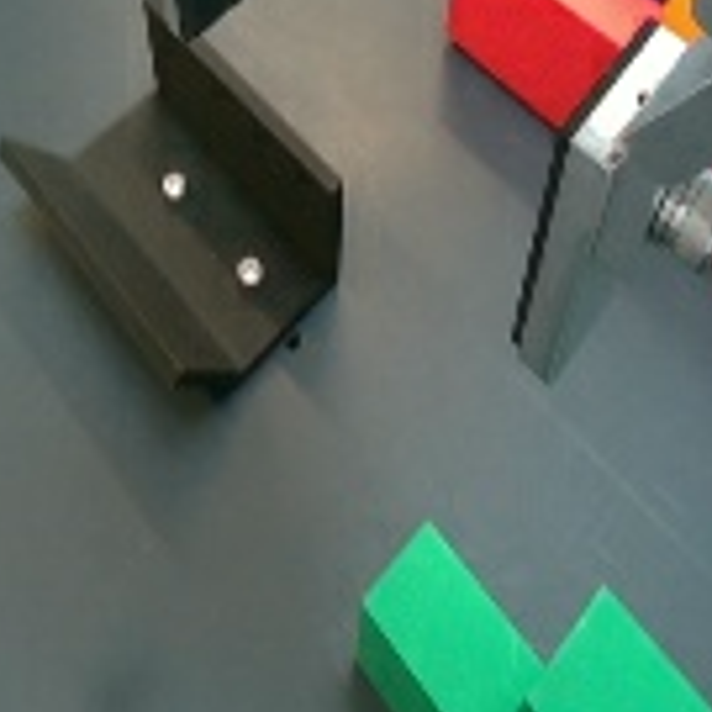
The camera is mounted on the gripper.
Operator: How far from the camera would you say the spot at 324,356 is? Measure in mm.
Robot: 344 millimeters
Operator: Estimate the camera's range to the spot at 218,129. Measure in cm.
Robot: 36.1 centimeters
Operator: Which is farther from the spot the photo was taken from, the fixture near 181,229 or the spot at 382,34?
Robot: the spot at 382,34
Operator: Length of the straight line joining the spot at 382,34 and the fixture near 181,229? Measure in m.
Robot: 0.138 meters
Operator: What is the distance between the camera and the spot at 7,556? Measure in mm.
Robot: 304 millimeters
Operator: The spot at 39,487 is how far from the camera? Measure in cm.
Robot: 31.6 centimeters
